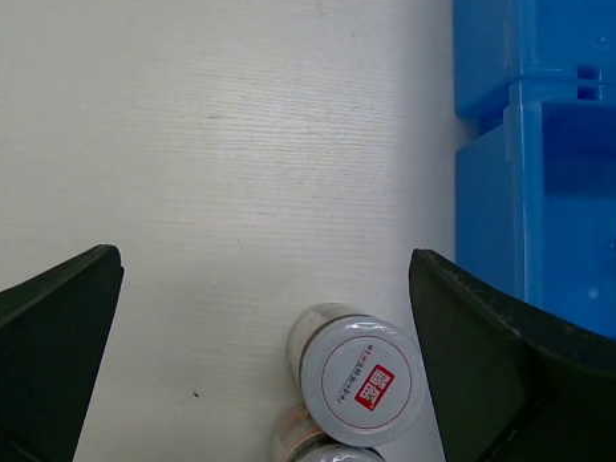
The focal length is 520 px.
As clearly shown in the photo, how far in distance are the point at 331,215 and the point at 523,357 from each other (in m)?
0.279

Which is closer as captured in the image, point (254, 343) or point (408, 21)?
point (254, 343)

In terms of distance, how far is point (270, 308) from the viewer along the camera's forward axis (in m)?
0.349

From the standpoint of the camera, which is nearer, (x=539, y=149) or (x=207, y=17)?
(x=539, y=149)

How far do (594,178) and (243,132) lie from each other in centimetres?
25.1

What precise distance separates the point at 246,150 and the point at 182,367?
0.149m

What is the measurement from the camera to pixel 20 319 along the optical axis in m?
0.094

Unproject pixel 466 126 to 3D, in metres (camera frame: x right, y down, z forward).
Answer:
(0.112, -0.074, 0.370)

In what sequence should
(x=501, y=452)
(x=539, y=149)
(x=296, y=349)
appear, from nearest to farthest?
(x=501, y=452) → (x=539, y=149) → (x=296, y=349)

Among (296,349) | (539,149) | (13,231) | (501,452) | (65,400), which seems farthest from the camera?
(13,231)

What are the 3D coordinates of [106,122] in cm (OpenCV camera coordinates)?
(-13.6, -7.3, 34.2)

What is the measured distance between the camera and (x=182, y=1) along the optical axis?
353mm

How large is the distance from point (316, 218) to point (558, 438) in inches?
11.33

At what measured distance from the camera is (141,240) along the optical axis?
0.341 m

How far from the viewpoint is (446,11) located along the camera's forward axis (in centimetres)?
37.6

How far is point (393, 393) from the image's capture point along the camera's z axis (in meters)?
0.259

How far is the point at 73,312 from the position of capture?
11.8cm

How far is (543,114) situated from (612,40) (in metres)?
0.167

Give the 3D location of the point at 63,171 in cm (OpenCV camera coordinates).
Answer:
(-16.4, -3.9, 33.7)

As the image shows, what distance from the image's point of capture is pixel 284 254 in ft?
1.154

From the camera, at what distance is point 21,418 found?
0.316ft

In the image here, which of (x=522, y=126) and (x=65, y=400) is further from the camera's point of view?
(x=522, y=126)

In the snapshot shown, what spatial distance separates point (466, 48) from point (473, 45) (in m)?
0.012
